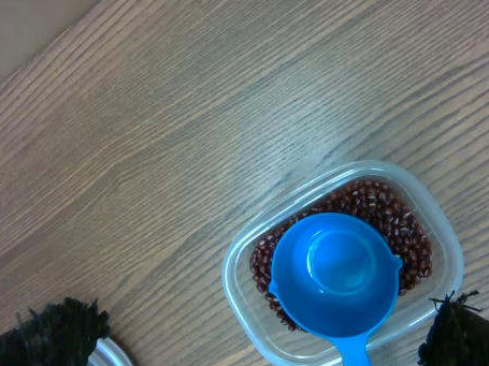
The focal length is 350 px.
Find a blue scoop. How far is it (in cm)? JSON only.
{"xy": [335, 262], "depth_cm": 27.2}
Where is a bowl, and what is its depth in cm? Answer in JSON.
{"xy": [299, 353], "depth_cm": 25.7}
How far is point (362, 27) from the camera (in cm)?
30.5
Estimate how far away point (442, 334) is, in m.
0.09
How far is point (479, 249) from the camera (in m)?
0.29
